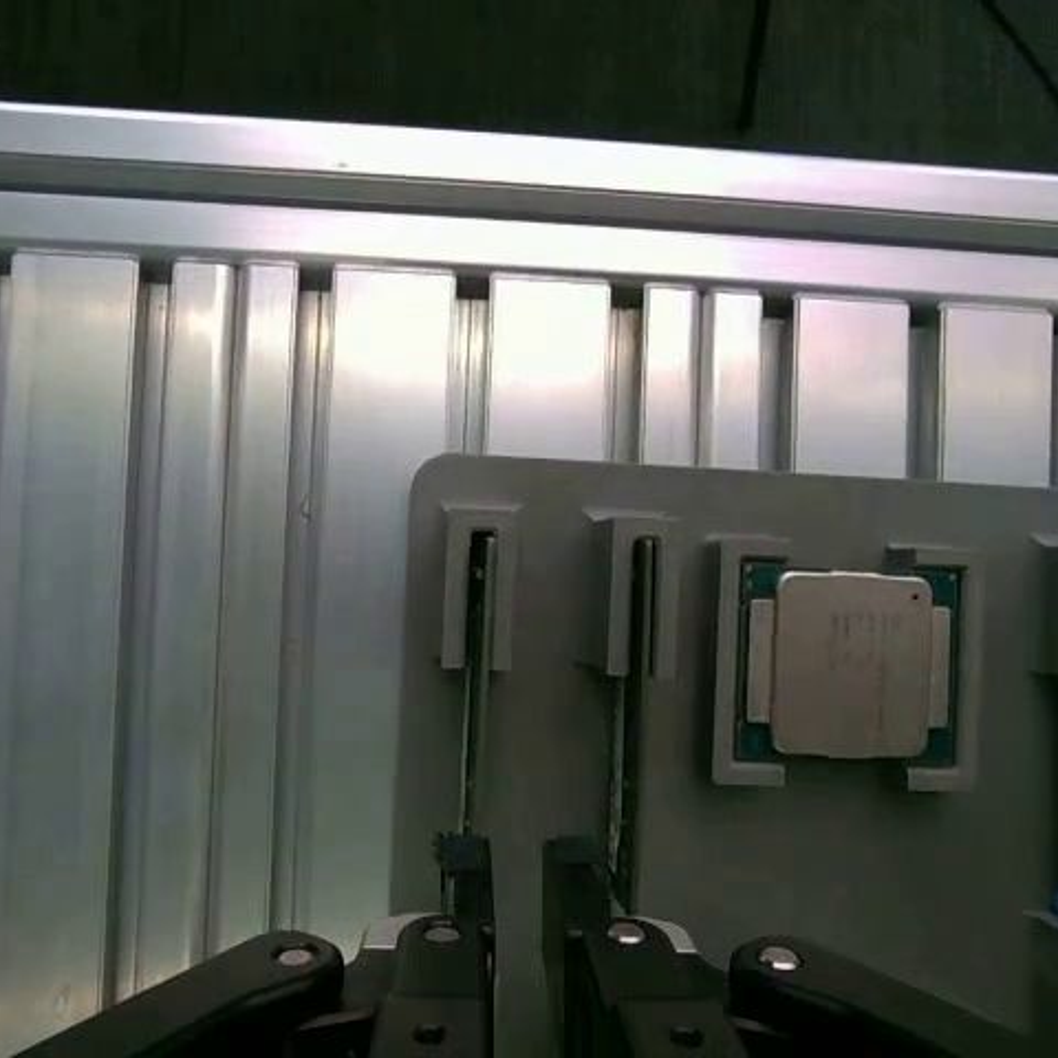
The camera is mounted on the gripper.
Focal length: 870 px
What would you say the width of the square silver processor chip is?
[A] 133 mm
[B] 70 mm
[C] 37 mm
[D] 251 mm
C
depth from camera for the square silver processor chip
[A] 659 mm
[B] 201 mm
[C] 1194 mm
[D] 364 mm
B
